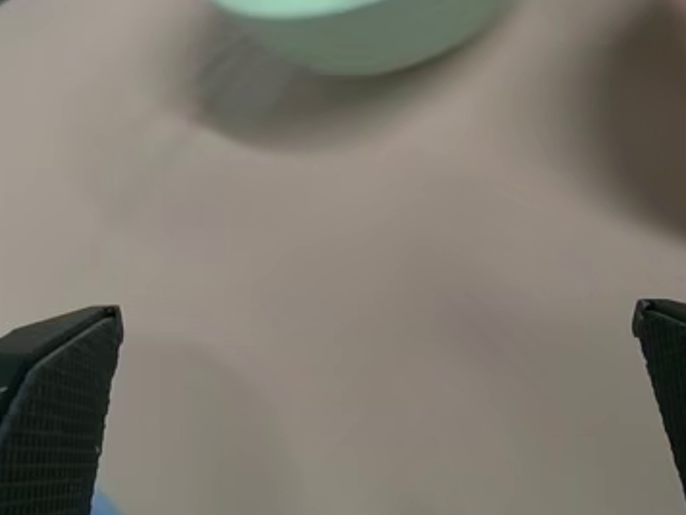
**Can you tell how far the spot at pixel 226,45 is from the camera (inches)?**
13.3 inches

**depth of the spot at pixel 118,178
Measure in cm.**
31.5 centimeters

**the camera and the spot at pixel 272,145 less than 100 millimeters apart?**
No

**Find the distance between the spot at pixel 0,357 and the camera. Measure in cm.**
7.5 centimeters

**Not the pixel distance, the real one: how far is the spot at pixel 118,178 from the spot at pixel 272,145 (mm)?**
72 millimeters

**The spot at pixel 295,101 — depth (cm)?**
29.8 centimeters

